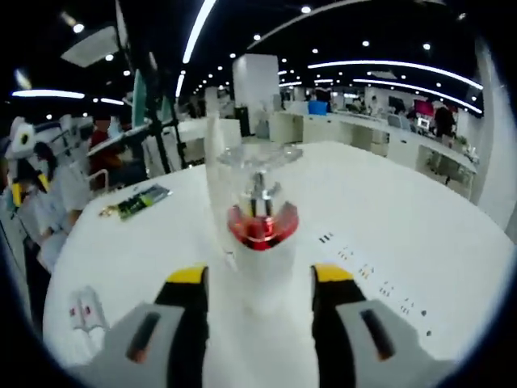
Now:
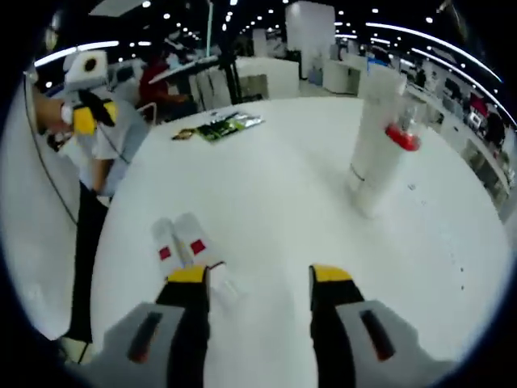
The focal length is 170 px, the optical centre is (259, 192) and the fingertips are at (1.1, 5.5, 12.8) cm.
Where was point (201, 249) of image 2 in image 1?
[90, 312]
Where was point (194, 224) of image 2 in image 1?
[89, 293]
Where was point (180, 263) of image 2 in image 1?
[80, 321]
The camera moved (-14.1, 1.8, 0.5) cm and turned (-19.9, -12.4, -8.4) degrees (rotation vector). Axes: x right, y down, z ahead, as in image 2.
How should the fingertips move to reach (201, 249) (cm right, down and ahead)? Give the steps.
Same point in image 1: (90, 312)
Lens distortion: too large to triangulate
Depth ≈ 16.1 cm
Right of the camera ≈ -6.0 cm
Down from the camera ≈ 5.9 cm
From the fingertips = (right, down, depth) - fingertips = (-6.0, 5.9, 16.1) - (1.1, 5.5, 12.8) = (-7.1, 0.4, 3.3) cm
If I closed now, would that point be between the fingertips? no
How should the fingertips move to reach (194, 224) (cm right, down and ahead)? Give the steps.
Same point in image 1: (89, 293)
Lens distortion: too large to triangulate
Depth ≈ 18.4 cm
Right of the camera ≈ -7.6 cm
Down from the camera ≈ 3.7 cm
From the fingertips = (right, down, depth) - fingertips = (-7.6, 3.7, 18.4) - (1.1, 5.5, 12.8) = (-8.7, -1.8, 5.6) cm
If I closed now, would that point be between the fingertips? no
